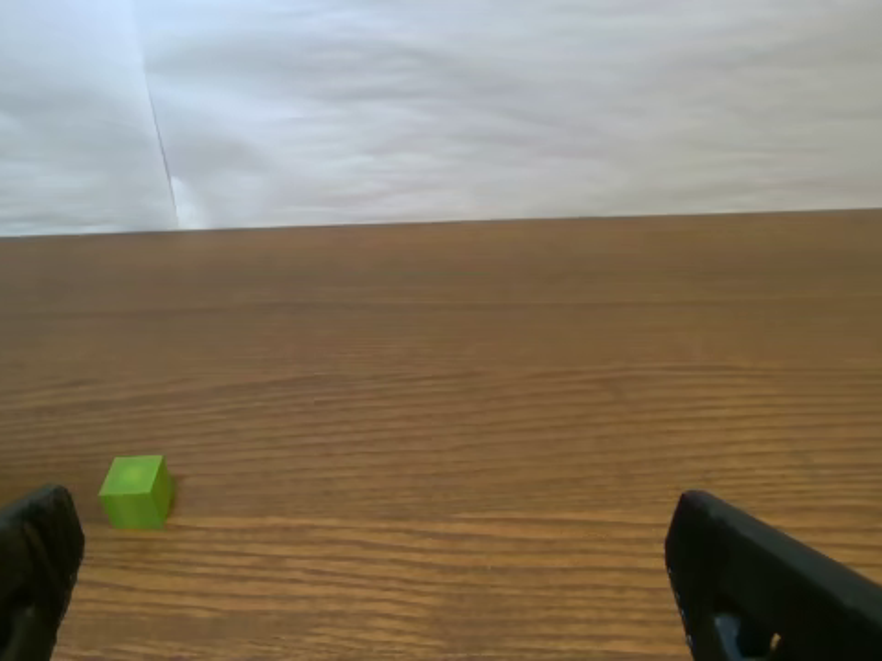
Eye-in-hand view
the green cube broader than 2 cm
[a] Yes [b] No
a
